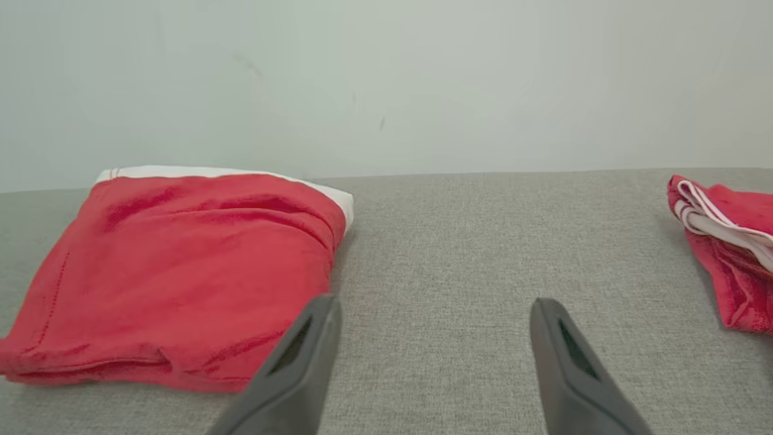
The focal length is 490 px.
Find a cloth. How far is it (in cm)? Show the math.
Pixel: (184, 270)
Edges: (37, 273), (328, 284)
Apparent size = sqrt((328 - 37)^2 + (284 - 273)^2) = 291 px
True size ≈ 15.0 cm
Distance = focal length * true size / apparent size = 490 * 15.0 / 291 = 25.3 cm
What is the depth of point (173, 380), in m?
0.223
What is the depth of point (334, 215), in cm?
29.5
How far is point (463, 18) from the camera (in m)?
0.568
